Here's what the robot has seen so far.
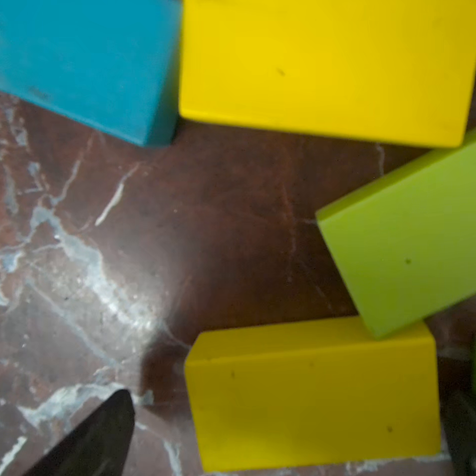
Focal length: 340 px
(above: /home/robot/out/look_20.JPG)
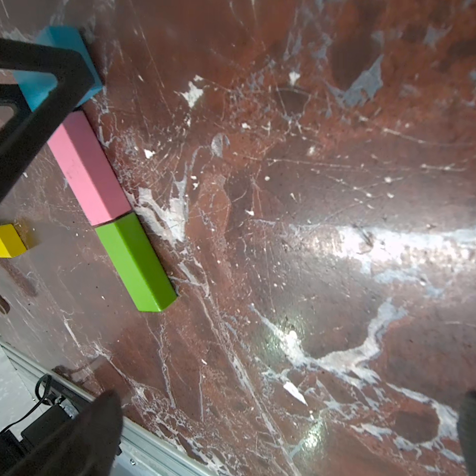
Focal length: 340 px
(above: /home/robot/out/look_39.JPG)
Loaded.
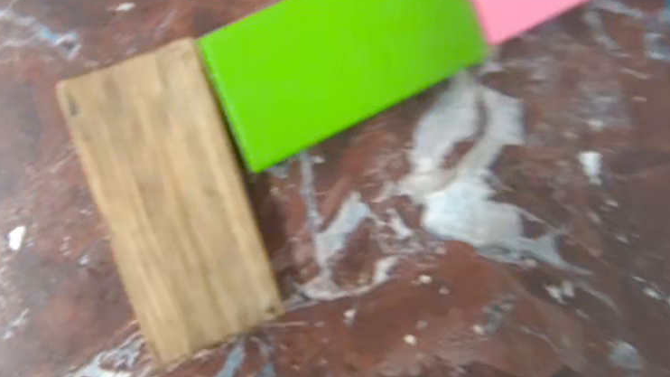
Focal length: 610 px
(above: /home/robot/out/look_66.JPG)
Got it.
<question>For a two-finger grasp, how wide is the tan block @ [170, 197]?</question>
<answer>30 millimeters</answer>
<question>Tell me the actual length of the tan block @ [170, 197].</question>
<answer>59 millimeters</answer>
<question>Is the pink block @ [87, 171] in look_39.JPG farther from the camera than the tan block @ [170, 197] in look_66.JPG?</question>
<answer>yes</answer>
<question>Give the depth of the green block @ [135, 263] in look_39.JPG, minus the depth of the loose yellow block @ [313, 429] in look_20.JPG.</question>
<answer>122 millimeters</answer>
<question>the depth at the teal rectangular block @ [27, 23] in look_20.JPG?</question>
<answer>71 millimeters</answer>
